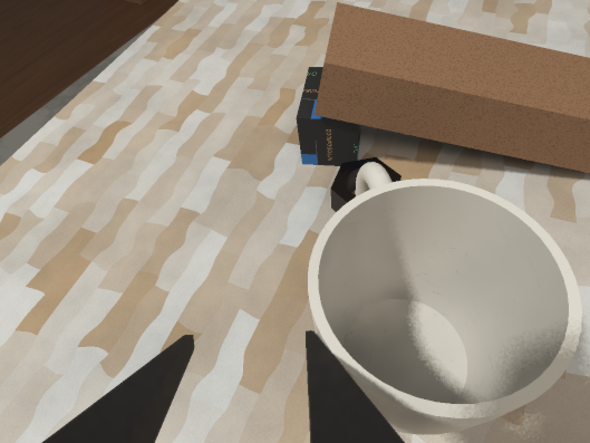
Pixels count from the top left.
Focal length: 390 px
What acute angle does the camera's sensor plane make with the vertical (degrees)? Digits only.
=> 54
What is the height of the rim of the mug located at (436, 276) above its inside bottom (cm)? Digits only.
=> 8.5
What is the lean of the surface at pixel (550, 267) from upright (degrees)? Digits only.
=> 0
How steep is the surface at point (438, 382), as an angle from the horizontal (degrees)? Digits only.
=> 0
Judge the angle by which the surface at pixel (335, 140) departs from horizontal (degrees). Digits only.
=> 90
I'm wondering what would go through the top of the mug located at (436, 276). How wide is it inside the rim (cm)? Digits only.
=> 7.6
